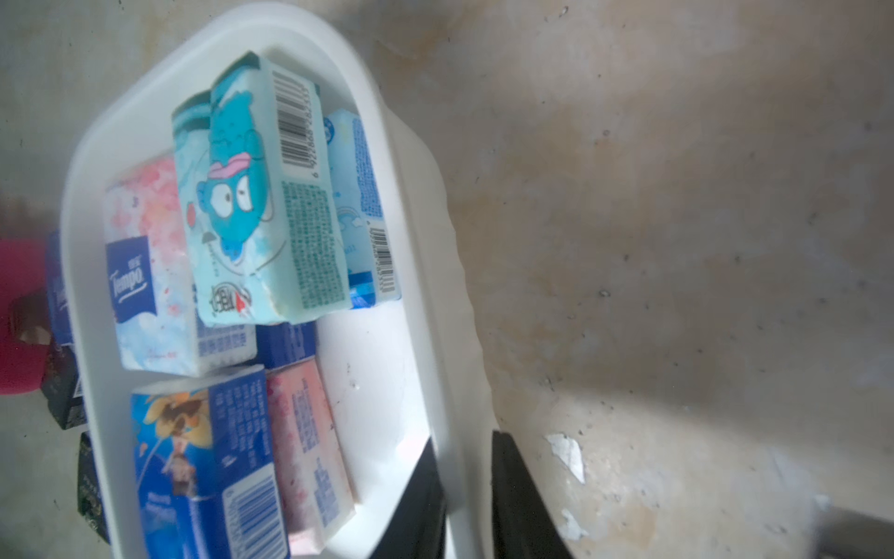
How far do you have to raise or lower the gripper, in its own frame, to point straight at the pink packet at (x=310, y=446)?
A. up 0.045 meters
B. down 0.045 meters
B.
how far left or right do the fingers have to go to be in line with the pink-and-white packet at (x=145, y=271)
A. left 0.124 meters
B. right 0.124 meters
A.
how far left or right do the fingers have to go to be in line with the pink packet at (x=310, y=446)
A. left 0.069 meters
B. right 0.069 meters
A.
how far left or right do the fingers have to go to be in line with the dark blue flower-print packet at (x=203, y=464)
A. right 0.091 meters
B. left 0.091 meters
B.
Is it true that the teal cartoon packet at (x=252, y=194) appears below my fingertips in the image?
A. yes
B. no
B.
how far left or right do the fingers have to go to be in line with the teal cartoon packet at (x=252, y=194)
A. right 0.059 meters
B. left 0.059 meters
B.
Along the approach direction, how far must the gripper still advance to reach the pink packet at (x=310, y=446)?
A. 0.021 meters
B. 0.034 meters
B.
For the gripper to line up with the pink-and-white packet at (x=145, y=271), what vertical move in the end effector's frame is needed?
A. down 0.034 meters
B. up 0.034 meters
B.
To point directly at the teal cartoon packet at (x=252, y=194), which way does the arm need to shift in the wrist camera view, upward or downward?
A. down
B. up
B.
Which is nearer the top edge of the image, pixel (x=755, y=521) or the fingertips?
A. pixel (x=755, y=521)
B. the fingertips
B.
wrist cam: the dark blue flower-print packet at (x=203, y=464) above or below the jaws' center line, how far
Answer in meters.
down 0.018 meters
